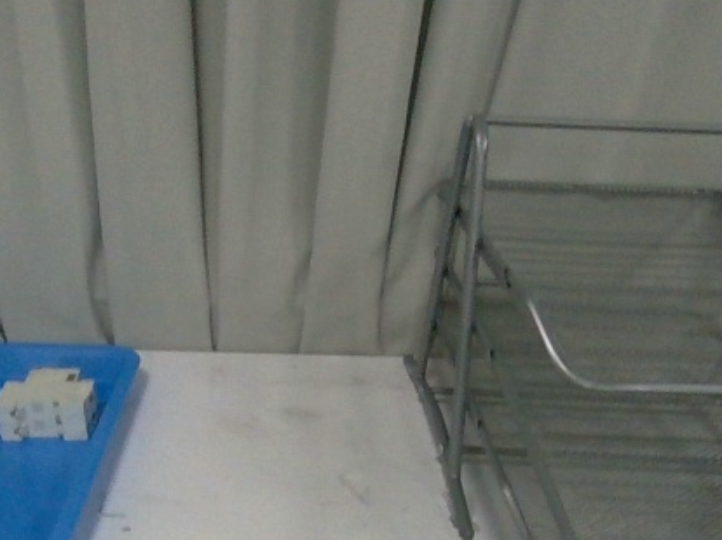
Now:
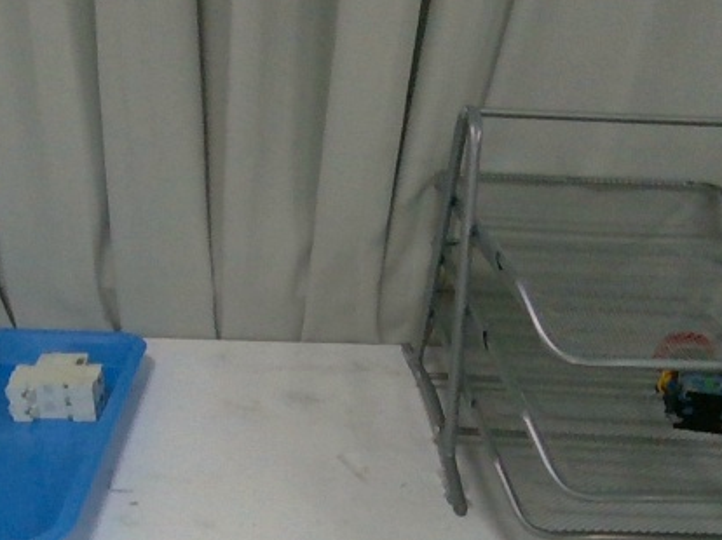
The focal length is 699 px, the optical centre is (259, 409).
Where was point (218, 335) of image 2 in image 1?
[215, 347]
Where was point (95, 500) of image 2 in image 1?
[85, 526]
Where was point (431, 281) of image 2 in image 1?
[434, 291]
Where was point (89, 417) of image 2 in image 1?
[81, 436]
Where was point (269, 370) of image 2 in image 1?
[267, 384]
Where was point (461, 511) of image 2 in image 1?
[467, 535]
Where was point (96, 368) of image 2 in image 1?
[88, 384]
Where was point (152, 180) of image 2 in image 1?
[145, 189]
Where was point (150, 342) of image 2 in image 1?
[145, 355]
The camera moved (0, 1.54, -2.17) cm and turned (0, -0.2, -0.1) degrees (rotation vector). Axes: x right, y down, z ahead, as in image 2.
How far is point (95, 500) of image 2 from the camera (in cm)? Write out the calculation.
Match in image 1: (85, 526)
Lens distortion: small
Without the rotation = (85, 526) rotated by (0, 0.2, 0.1) degrees = (87, 526)
Parallax in y = 526 - 500 = 26 px
Pixels from centre = 526 - 409 = 117 px
Depth = (focal length × move down - pixels from centre × move ahead) / parallax = (699 × 1.54 - 117 × (-2.17)) / 26 = (1076.46 - (-253.89)) / 26 = 1330.35 / 26 = 51.2 cm
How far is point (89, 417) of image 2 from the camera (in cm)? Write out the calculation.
Match in image 1: (81, 436)
Lens distortion: small
Without the rotation = (81, 436) rotated by (0, 0.2, 0.1) degrees = (84, 436)
Parallax in y = 436 - 417 = 19 px
Pixels from centre = 436 - 409 = 27 px
Depth = (focal length × move down - pixels from centre × move ahead) / parallax = (699 × 1.54 - 27 × (-2.17)) / 19 = (1076.46 - (-58.59)) / 19 = 1135.05 / 19 = 59.7 cm
